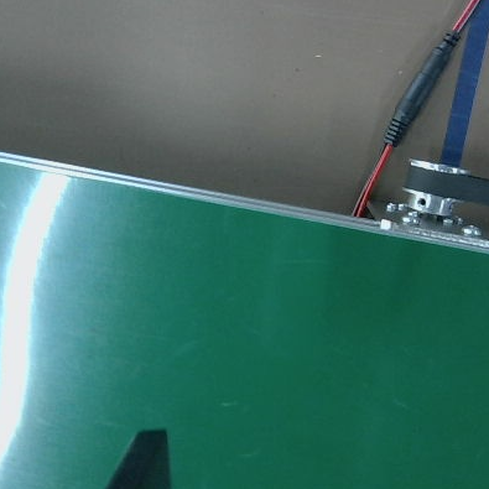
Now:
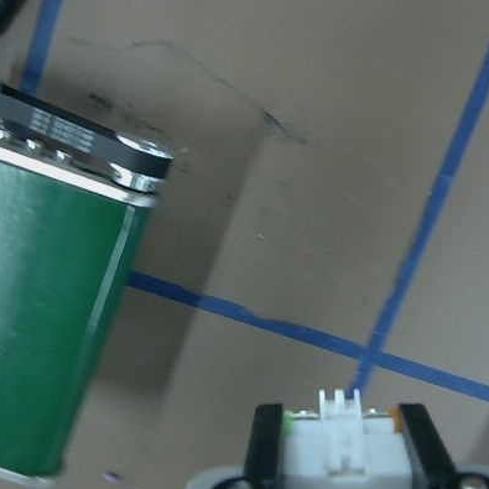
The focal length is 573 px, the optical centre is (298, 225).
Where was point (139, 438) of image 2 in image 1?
out of view
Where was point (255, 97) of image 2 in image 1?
out of view
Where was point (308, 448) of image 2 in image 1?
out of view
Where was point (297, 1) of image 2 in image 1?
out of view
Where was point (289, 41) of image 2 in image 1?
out of view
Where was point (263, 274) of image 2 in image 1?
out of view
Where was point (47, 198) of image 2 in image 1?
out of view
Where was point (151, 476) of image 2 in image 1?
out of view
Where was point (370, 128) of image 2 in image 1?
out of view
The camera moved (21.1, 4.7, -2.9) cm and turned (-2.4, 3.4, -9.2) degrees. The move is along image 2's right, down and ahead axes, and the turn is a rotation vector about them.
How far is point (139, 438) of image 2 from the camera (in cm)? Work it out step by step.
Match in image 1: out of view, so can't triangulate
Depth by eye ≈ 36.2 cm
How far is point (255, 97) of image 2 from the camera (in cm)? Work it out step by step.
Match in image 1: out of view, so can't triangulate
Depth by eye ≈ 32.2 cm
